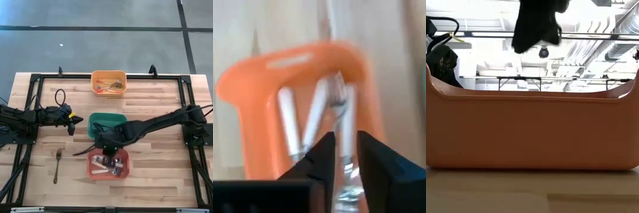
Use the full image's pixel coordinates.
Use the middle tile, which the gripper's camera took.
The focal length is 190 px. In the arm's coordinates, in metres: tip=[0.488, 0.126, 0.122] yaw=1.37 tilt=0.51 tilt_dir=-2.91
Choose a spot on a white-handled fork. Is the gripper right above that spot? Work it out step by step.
White-handled fork: at (343, 128)
Going straight down, the gripper lands at: (361, 133)
Gap right in the image ≈ -0.019 m
Gap up in the image ≈ 0.005 m
Image right, in the arm's axes = (cos(yaw), sin(yaw)) = (cos(1.37), sin(1.37)) = (0.199, 0.980)
Image up, in the arm's axes = (-sin(yaw), cos(yaw)) = (-0.980, 0.199)
Move = gap right × image right + gap up × image up = -0.019 × (0.199, 0.980) + 0.005 × (-0.980, 0.199) = (-0.009, -0.018) m
Goal = tip + move = (0.488, 0.126) + (-0.009, -0.018) = (0.479, 0.108) m
Distance to move = √((-0.009)² + (-0.018)²) = 0.02012 m
Lined up (within 0.02 m)? 0.02012 ≥ 0.02, so no
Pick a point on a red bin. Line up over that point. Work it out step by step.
Red bin: at (247, 123)
Going straight down, the gripper lands at: (361, 133)
Gap right in the image ≈ -0.120 m
Gap up in the image ≈ 0.010 m
Image right, in the arm's axes = (cos(yaw), sin(yaw)) = (cos(1.37), sin(1.37)) = (0.199, 0.980)
Image up, in the arm's axes = (-sin(yaw), cos(yaw)) = (-0.980, 0.199)
Move = gap right × image right + gap up × image up = -0.120 × (0.199, 0.980) + 0.010 × (-0.980, 0.199) = (-0.034, -0.116) m
Goal = tip + move = (0.488, 0.126) + (-0.034, -0.116) = (0.454, 0.010) m
Distance to move = √((-0.034)² + (-0.116)²) = 0.121 m
Lined up before moving (within 0.02 m)? 0.121 ≥ 0.02, so no
